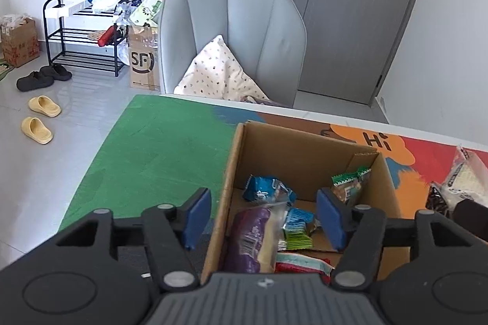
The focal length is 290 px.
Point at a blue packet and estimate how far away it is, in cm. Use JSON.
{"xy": [264, 190], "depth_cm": 29.9}
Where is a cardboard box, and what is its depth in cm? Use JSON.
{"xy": [142, 38], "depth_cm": 151.2}
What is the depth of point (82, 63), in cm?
178.6
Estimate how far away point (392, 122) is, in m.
1.823
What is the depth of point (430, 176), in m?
0.447
